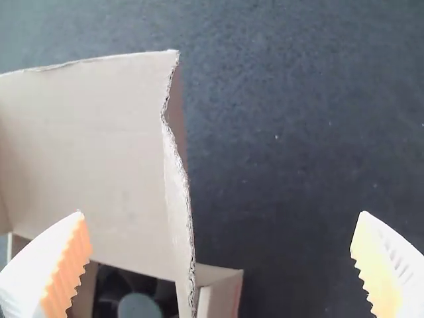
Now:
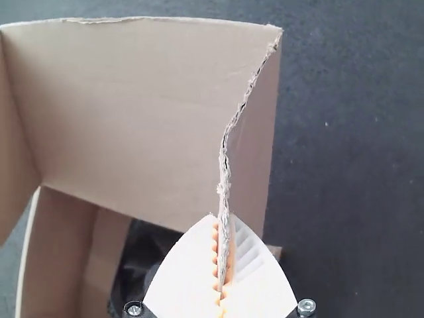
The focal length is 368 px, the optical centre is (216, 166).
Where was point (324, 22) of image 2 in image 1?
[265, 26]
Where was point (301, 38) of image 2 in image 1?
[243, 48]
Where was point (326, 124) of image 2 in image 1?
[276, 136]
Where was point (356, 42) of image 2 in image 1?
[301, 41]
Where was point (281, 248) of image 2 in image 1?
[242, 270]
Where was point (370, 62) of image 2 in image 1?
[319, 60]
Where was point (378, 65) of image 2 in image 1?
[328, 61]
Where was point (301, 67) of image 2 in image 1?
[245, 80]
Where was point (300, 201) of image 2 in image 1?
[258, 220]
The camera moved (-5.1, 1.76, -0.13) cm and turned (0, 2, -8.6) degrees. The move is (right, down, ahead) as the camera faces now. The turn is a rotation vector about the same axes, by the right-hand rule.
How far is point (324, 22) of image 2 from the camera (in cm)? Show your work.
Same point in image 1: (265, 26)
Lens distortion: too large to triangulate
Estimated depth ≈ 31.3 cm
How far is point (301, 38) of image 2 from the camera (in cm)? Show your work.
Same point in image 1: (243, 48)
Lens distortion: too large to triangulate
Estimated depth ≈ 31.5 cm
